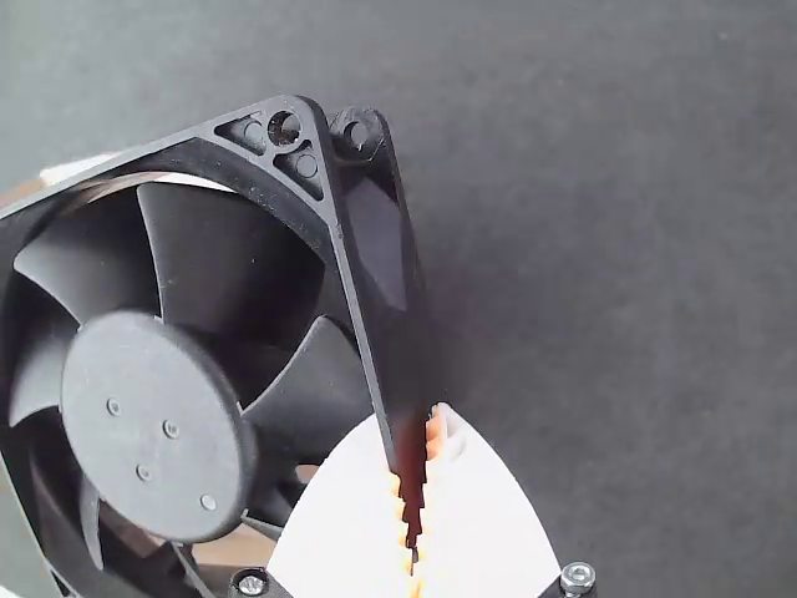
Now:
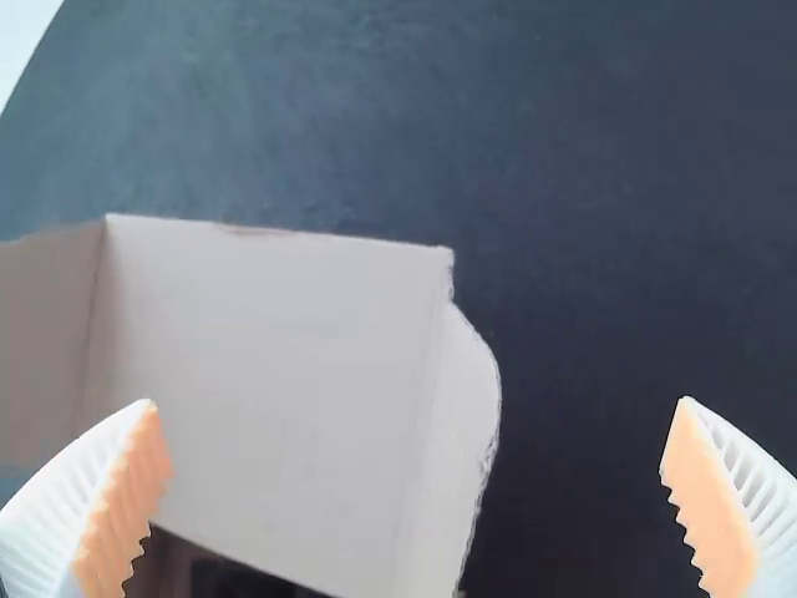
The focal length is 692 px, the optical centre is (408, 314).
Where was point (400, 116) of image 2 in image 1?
[235, 38]
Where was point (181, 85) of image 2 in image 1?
[77, 65]
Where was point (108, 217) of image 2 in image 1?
[40, 177]
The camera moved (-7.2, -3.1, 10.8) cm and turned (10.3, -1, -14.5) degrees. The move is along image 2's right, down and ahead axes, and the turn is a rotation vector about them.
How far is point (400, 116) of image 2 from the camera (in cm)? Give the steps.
Match in image 1: (235, 38)
Lens distortion: too large to triangulate
Depth by eye: about 39.4 cm
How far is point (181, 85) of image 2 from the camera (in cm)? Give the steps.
Match in image 1: (77, 65)
Lens distortion: too large to triangulate
Depth by eye: about 46.5 cm
